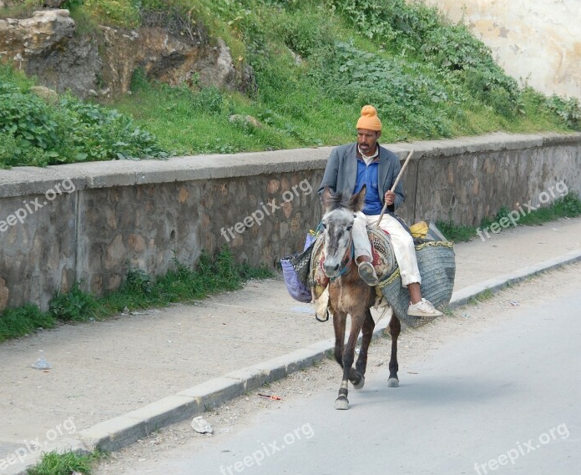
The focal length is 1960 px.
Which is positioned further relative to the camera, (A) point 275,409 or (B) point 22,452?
(A) point 275,409

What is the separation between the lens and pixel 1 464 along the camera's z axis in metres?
11.1

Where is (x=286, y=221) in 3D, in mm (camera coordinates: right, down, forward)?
(-49, -206, 25502)

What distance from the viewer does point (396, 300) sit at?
15392mm

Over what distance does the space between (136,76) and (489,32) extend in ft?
65.0

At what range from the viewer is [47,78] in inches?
947

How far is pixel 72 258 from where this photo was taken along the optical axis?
18.7 meters

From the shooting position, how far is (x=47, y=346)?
662 inches

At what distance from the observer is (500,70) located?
4309cm

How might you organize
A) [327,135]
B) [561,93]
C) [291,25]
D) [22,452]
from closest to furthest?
[22,452] < [327,135] < [291,25] < [561,93]

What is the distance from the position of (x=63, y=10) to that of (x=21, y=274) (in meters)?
7.40

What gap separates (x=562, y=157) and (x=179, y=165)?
22362 millimetres

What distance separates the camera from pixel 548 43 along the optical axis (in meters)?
45.2

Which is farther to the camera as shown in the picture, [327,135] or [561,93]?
[561,93]

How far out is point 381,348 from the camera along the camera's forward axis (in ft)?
64.6

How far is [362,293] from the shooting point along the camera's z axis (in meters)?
15.0

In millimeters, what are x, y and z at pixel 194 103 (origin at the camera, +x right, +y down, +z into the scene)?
(-1312, -1844, 26926)

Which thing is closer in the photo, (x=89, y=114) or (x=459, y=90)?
(x=89, y=114)

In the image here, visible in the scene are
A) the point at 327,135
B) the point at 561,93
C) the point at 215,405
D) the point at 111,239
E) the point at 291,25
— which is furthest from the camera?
the point at 561,93

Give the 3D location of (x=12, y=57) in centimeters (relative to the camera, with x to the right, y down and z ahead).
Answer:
(-333, -216, 2346)

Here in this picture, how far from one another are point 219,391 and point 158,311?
5428mm

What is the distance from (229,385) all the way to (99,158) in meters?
6.01

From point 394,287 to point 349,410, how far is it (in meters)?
1.05
